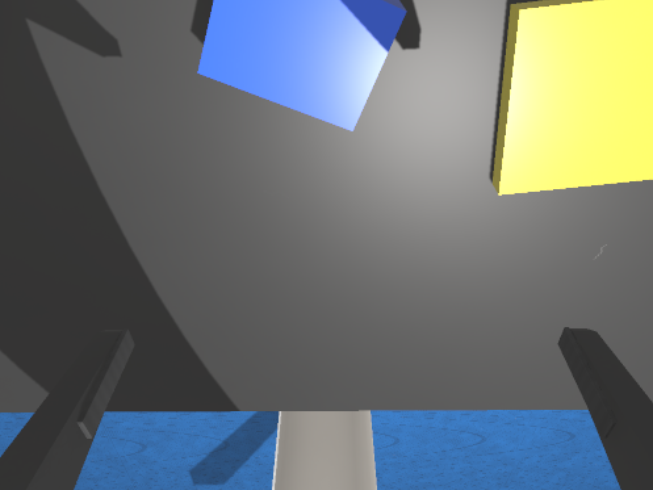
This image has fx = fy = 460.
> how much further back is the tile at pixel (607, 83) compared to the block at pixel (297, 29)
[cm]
2.2 cm
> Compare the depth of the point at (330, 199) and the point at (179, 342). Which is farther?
The point at (179, 342)
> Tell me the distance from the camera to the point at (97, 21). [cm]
15.7 cm
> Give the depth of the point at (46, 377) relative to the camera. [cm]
27.7 cm
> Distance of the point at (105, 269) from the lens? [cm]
22.5 cm
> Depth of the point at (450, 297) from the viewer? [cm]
23.7 cm
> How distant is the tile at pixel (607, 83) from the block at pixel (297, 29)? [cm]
11.1 cm
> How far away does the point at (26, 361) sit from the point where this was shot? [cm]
26.8 cm
